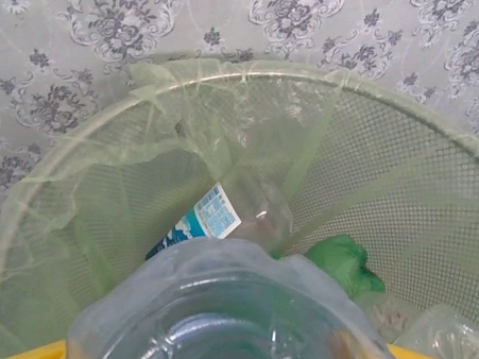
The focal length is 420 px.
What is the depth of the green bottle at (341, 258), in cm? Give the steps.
Actual span ~ 5.5 cm
Edge pixels: (322, 241), (378, 291)
Span in the image = sqrt((378 - 322)**2 + (291 - 241)**2) = 75 px
Depth = focal length * actual span / span in the image = 420 * 5.5 / 75 = 30.8 cm
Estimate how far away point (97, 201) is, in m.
0.24
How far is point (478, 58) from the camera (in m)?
0.35
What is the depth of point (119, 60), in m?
0.28
